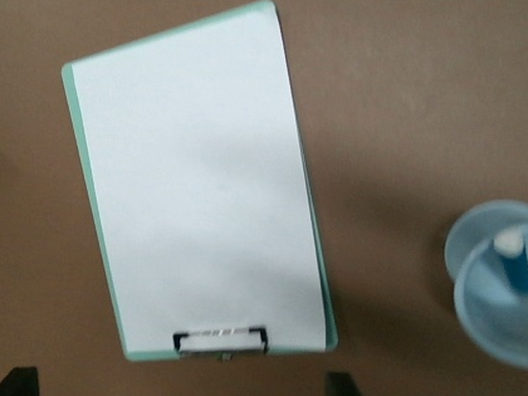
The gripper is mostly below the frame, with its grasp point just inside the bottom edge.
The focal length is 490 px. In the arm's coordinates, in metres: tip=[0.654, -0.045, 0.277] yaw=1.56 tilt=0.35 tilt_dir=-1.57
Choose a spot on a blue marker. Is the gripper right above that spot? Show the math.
Blue marker: at (509, 242)
Going straight down, the gripper lands at: (310, 236)
Offset right in the picture ≈ 0.129 m
Offset up in the picture ≈ 0.023 m
Picture right, in the arm's axes = (cos(yaw), sin(yaw)) = (cos(1.56), sin(1.56)) = (0.011, 1.000)
Picture up, in the arm's axes = (-sin(yaw), cos(yaw)) = (-1.000, 0.011)
Move = offset right * picture right + offset up * picture up = 0.129 * (0.011, 1.000) + 0.023 * (-1.000, 0.011) = (-0.022, 0.129) m
New position = tip + move = (0.654, -0.045) + (-0.022, 0.129) = (0.632, 0.084) m
Length of the move = sqrt((-0.022)^2 + 0.129^2) = 0.131 m
Lined up (within 0.02 m)? 0.131 >= 0.02, so no
